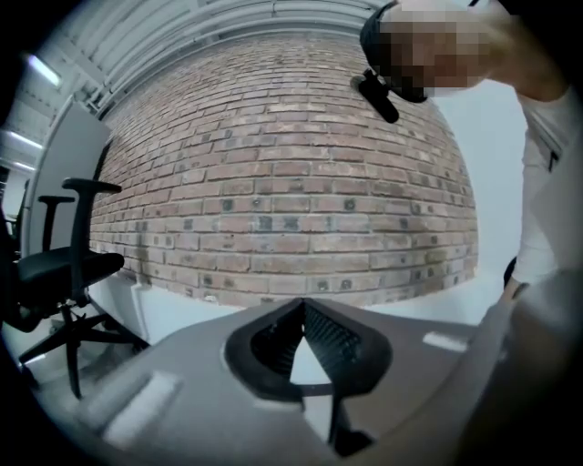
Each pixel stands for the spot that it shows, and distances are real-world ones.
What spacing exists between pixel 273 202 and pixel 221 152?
0.269m

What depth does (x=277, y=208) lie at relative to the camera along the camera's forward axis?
384 millimetres

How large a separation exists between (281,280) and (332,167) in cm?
37.1

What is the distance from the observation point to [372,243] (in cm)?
37.4

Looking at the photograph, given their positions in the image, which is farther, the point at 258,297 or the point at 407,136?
the point at 407,136

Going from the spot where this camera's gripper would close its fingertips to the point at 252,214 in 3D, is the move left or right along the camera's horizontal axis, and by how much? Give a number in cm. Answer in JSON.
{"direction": "left", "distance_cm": 13.1}

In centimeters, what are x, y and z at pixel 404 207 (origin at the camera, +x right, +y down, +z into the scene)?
(36.2, -8.1, 38.0)

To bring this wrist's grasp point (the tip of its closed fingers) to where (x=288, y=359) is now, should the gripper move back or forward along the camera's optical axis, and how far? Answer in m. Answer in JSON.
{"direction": "back", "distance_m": 0.033}

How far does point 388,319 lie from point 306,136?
0.498 meters

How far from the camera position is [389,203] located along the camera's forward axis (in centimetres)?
38.2

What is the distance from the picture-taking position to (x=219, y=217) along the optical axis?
385mm

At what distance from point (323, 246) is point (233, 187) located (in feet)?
1.054

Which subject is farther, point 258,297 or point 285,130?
point 285,130

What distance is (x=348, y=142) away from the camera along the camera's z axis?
39.8 cm

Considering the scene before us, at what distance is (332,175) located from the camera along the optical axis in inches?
15.35

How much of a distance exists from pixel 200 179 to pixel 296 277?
1.455 feet

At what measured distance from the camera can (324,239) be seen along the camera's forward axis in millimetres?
377

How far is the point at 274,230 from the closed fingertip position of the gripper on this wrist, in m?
0.283

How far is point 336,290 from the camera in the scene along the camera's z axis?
0.365 metres

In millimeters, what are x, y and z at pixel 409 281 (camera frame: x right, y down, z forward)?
(377, 167, 362)

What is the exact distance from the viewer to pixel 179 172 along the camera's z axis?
399mm

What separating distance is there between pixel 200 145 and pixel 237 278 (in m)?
0.500

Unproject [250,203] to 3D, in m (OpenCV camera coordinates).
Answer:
(-0.130, -0.082, 0.386)

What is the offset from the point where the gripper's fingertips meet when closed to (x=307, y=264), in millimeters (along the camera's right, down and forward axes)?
(25, 38, 262)
